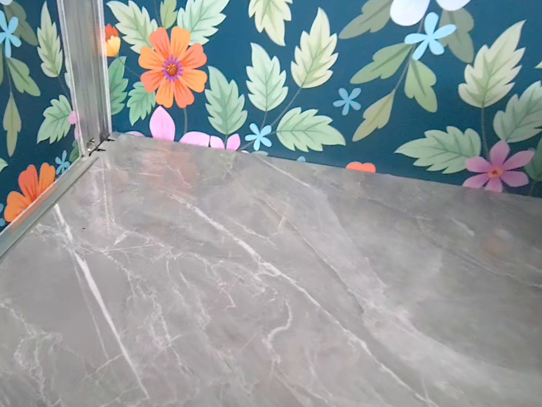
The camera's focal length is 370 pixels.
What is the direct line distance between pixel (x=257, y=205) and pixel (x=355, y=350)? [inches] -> Estimated: 6 in.
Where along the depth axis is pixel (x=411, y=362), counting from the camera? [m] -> Roughly 0.25 m from the viewpoint.
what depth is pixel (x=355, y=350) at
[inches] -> Around 10 in.
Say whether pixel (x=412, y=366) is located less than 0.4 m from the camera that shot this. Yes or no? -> yes
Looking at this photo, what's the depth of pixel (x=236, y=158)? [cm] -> Estimated at 44 cm.
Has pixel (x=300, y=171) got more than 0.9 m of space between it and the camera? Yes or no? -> no
